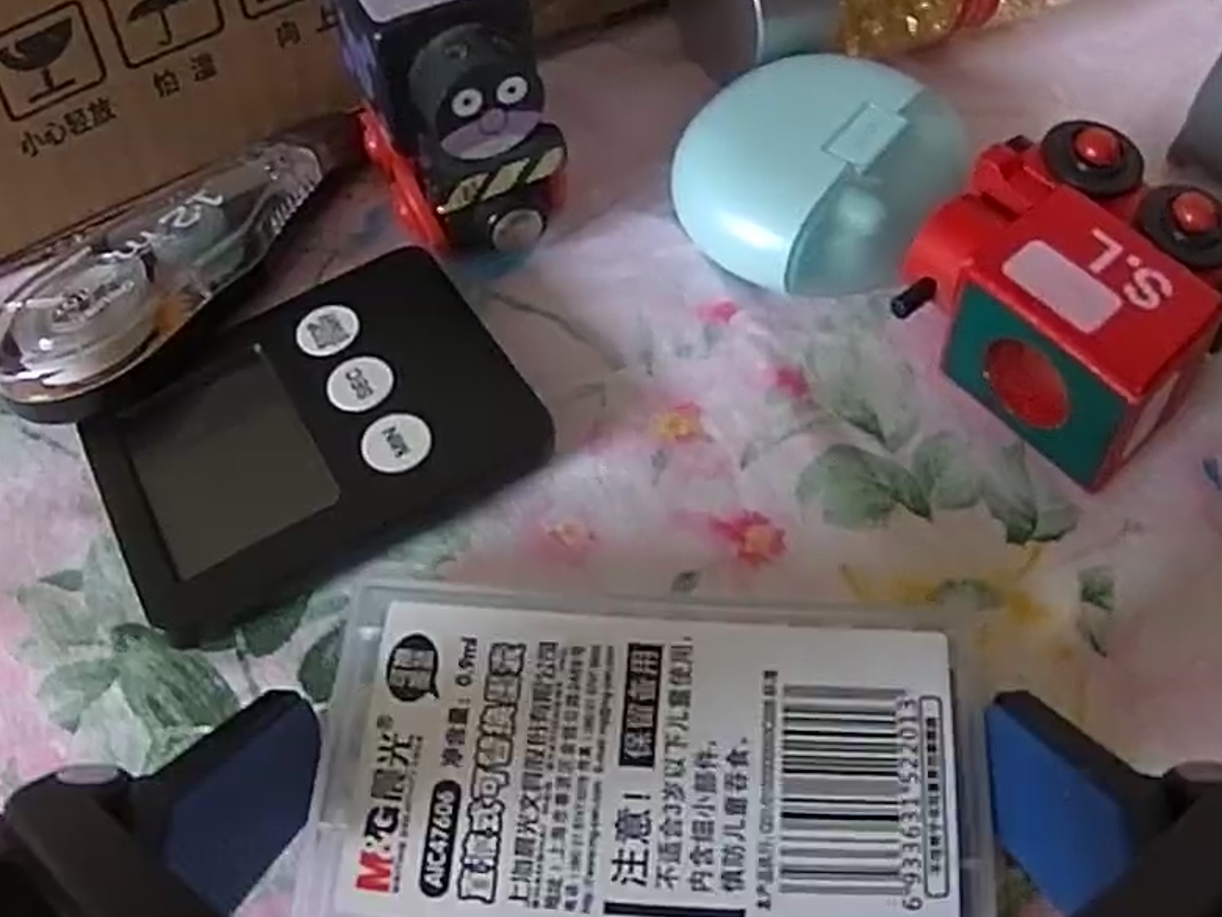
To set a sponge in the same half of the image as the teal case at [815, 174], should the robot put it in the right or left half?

right

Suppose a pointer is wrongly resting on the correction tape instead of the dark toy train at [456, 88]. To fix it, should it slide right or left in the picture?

right

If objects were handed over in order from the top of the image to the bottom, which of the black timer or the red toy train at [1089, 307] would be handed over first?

the red toy train

